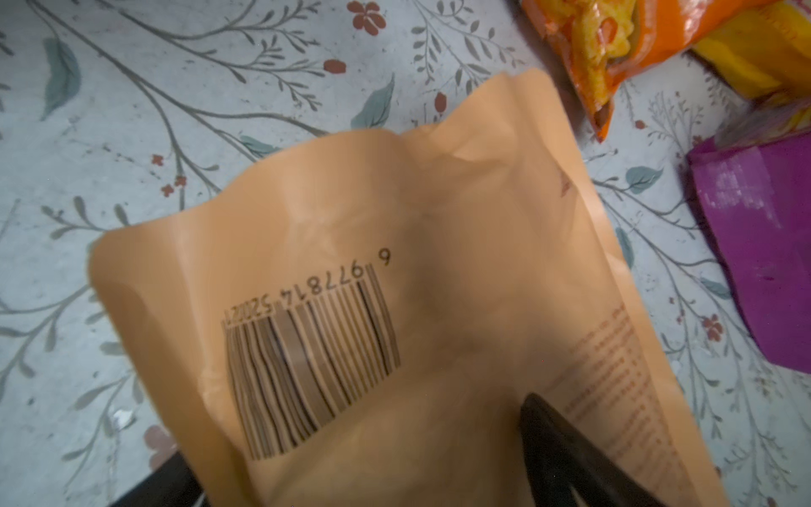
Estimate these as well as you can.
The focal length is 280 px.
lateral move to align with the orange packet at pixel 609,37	Right 9 cm.
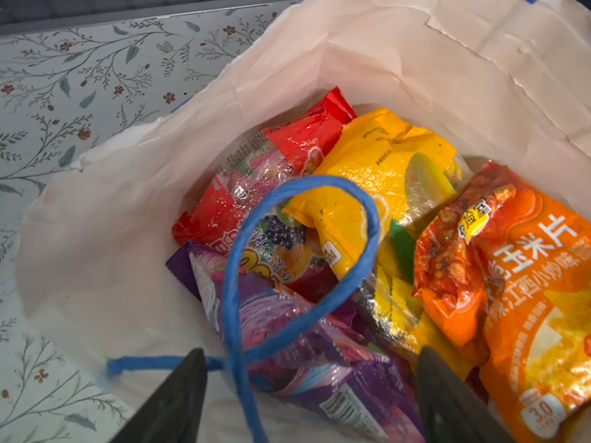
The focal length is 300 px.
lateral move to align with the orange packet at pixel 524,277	Right 12 cm.
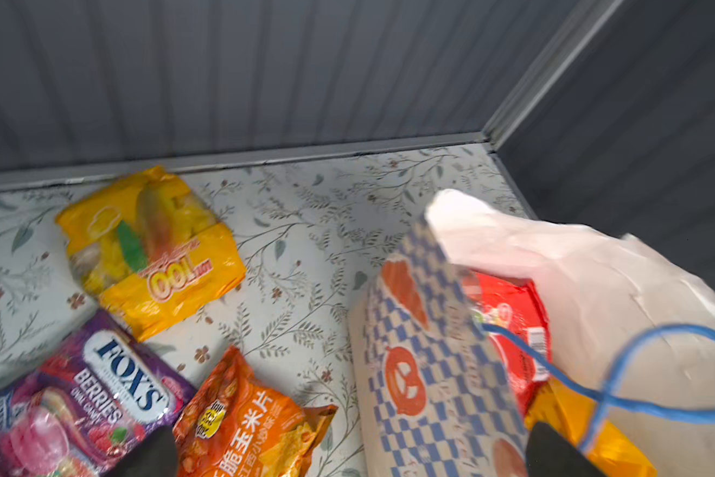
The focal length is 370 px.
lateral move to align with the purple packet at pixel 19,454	Left 27 cm.
